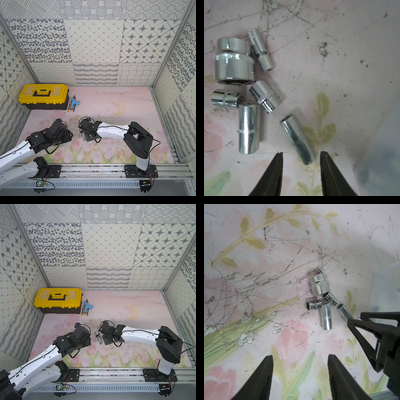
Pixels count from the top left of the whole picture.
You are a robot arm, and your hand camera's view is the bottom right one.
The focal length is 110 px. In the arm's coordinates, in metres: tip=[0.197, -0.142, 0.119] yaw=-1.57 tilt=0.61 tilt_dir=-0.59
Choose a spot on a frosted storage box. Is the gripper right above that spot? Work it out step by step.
Frosted storage box: at (383, 295)
Where the gripper would land: (278, 332)
Error right in the picture ≈ 0.268 m
Error up in the picture ≈ 0.063 m
Picture right, in the arm's axes = (cos(yaw), sin(yaw)) = (cos(-1.57), sin(-1.57)) = (0.001, -1.000)
Picture up, in the arm's axes = (-sin(yaw), cos(yaw)) = (1.000, 0.001)
Move = error right × picture right + error up × picture up = 0.268 × (0.001, -1.000) + 0.063 × (1.000, 0.001) = (0.063, -0.268) m
Goal = tip + move = (0.197, -0.142) + (0.063, -0.268) = (0.260, -0.410) m
Length of the move = √(0.063² + (-0.268)²) = 0.275 m
Lined up (within 0.02 m)? 0.275 ≥ 0.02, so no
